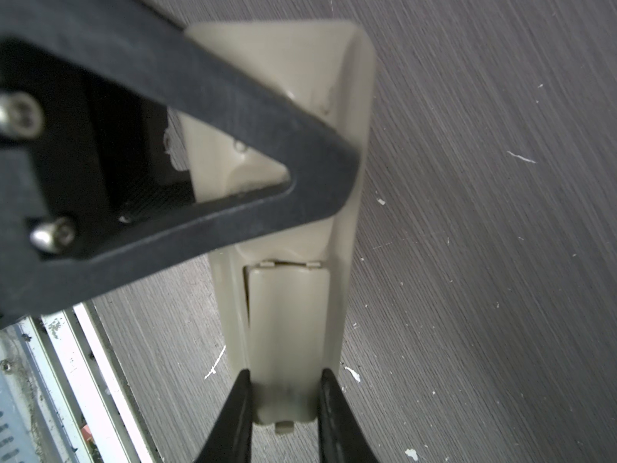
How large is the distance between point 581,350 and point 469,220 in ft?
0.419

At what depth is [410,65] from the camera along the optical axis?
0.225 meters

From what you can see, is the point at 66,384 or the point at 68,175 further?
the point at 66,384

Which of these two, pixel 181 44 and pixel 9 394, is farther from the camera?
pixel 9 394

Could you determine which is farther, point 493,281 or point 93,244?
point 493,281

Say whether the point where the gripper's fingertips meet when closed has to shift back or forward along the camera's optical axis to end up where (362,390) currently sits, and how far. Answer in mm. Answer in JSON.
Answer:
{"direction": "forward", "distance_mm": 123}

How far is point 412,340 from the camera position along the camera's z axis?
21.9cm

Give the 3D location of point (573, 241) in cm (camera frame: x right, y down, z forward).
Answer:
(20.8, 0.8, 22.7)

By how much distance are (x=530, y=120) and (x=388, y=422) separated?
256mm

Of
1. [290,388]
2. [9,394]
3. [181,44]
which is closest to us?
[181,44]

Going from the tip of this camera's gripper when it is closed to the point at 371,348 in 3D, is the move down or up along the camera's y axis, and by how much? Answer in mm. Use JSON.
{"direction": "down", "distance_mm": 38}

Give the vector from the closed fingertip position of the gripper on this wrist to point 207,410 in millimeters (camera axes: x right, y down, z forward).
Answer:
(-76, 90, 117)

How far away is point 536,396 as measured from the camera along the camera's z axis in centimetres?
22.2

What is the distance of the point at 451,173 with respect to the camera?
224 mm

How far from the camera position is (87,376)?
206mm

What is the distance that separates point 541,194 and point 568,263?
55mm

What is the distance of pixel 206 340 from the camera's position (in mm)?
212

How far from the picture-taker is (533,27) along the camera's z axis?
0.754ft

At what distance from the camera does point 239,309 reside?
0.259 ft

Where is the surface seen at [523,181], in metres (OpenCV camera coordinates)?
(0.171, -0.038, 0.226)

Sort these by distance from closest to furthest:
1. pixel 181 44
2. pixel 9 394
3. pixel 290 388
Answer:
pixel 181 44 → pixel 290 388 → pixel 9 394

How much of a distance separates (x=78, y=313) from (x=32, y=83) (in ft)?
0.803

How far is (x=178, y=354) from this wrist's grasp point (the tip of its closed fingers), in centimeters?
16.2

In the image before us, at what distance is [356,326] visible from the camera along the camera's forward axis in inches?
8.55

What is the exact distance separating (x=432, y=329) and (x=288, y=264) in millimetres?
193

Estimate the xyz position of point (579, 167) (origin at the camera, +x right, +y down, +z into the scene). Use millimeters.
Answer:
(214, -47, 228)

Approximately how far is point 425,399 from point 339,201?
222mm
